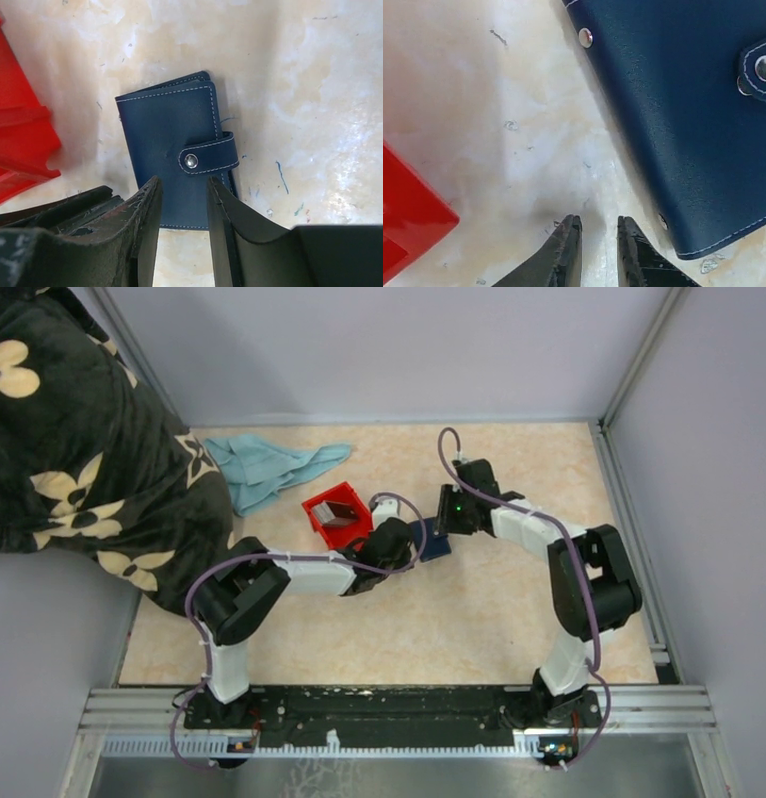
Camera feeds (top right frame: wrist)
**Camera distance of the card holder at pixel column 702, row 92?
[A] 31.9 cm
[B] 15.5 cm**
B

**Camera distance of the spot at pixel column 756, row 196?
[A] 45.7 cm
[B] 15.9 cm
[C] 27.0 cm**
B

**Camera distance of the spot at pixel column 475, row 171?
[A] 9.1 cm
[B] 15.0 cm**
B

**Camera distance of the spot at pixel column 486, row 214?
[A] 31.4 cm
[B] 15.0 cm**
B

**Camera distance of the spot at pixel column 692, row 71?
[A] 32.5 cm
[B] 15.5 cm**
B

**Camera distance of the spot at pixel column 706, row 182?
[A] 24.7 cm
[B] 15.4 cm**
B

